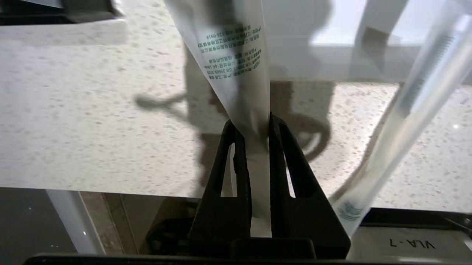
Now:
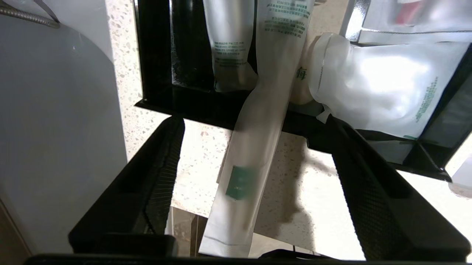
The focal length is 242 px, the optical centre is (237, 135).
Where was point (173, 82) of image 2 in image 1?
out of view
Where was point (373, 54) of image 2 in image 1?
out of view
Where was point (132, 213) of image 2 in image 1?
on the gripper
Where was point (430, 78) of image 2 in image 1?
out of view
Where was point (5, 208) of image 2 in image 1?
out of view
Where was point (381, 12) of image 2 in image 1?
out of view
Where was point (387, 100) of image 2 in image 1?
out of view
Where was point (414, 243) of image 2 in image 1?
on the gripper
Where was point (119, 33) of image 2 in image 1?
out of view
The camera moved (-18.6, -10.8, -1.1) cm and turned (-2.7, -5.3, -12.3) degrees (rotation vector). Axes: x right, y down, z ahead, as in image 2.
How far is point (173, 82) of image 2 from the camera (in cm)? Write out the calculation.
Match in image 1: out of view, so can't triangulate
Depth by eye ≈ 20.4 cm
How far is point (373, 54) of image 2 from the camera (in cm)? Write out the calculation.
Match in image 1: out of view, so can't triangulate
Depth by eye ≈ 14.7 cm
